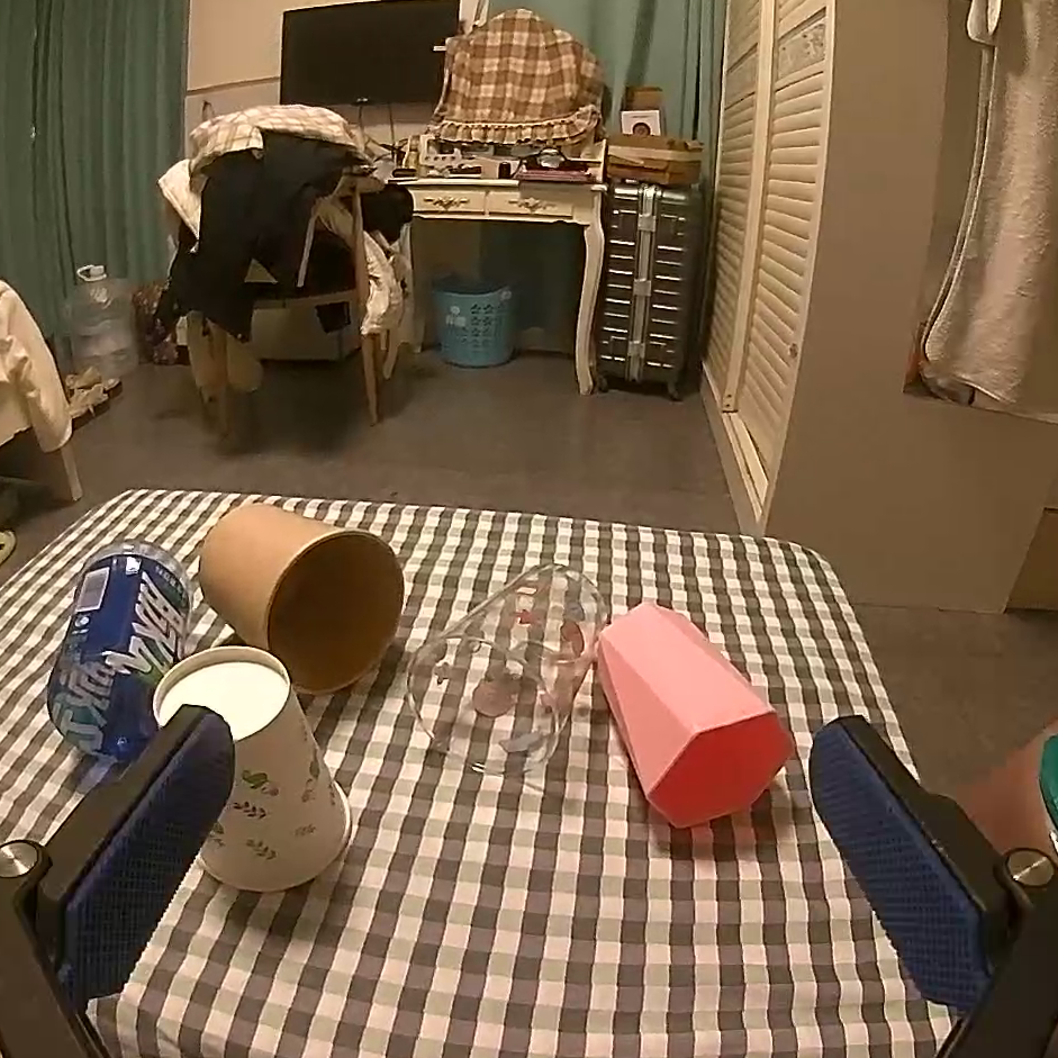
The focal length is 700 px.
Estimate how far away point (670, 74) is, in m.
2.127
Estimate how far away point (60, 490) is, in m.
1.493
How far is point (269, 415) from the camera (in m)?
2.042
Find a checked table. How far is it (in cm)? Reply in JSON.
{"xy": [526, 941], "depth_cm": 22.3}
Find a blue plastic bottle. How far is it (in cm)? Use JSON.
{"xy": [121, 649], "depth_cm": 26.5}
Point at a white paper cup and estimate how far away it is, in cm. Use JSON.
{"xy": [262, 789], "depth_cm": 21.5}
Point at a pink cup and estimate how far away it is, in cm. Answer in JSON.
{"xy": [689, 716], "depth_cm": 25.4}
